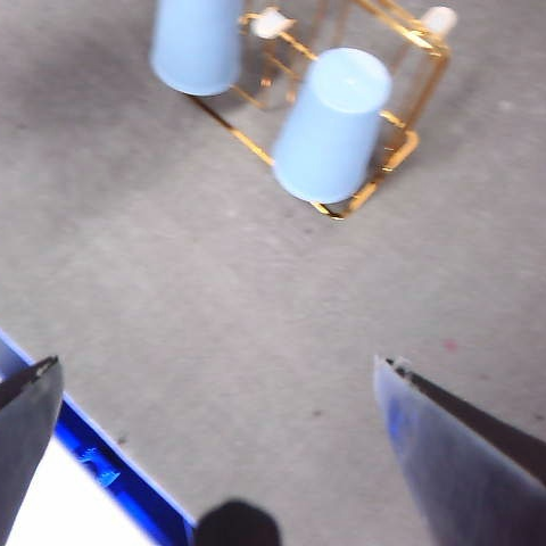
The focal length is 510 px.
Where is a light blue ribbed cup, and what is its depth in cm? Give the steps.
Position in the image: (328, 137)
Endpoints: (307, 201), (353, 49)
Size in pixels = √((353 − 307)² + (201 − 49)²) = 159 px
Actual size ≈ 12.3 cm
Distance = focal length × actual size ÷ size in pixels = 510 × 12.3 ÷ 159 = 39.5 cm
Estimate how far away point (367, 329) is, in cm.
45.3
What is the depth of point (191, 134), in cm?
51.1
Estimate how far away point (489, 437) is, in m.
0.093
